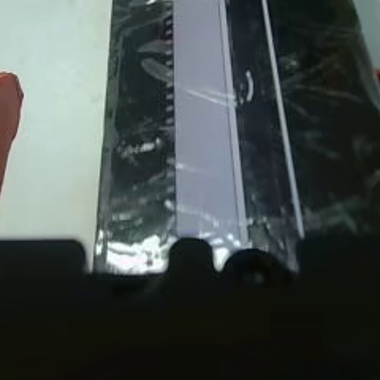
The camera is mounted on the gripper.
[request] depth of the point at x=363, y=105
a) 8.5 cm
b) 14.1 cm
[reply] a
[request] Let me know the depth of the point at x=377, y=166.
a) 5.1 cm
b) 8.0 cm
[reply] b
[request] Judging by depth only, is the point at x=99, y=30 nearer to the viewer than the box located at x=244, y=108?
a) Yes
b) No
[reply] b
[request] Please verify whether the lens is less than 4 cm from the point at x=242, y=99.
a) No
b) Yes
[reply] a
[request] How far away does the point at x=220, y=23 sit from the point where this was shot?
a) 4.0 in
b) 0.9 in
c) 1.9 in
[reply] a
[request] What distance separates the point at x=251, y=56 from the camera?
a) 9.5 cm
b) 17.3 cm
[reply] a
